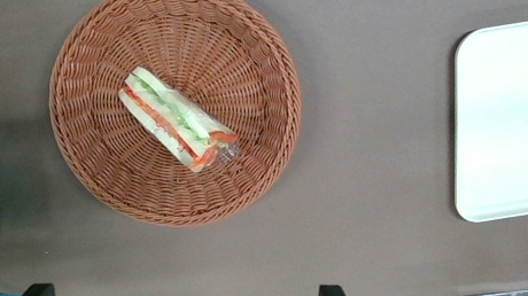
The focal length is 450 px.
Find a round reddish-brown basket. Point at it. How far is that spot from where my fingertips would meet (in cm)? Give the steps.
Where the fingertips would meet: at (190, 291), depth ≈ 16.3 cm
Round reddish-brown basket: at (94, 63), depth ≈ 53.8 cm
Forward = object depth - fingertip depth = 53.8 - 16.3 = 37.5 cm
Right of the fingertips ≈ -14.4 cm
Down from the fingertips ≈ -15.6 cm
Distance = √(forward² + right² + down²) = √(37.5² + (-14.4)² + (-15.6)²) = 43.1 cm
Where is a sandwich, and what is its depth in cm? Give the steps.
Pixel: (179, 119)
Opposite edges: (161, 142), (191, 102)
Size in the image = √((191 - 161)² + (142 - 102)²) = 50 px
Real size ≈ 5.4 cm
Depth = focal length · real size / size in the image = 450 · 5.4 / 50 = 48.6 cm
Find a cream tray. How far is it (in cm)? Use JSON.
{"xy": [525, 115], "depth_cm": 58.0}
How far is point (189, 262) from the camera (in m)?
0.645
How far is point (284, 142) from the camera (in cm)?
52.9
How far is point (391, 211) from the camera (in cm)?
62.4
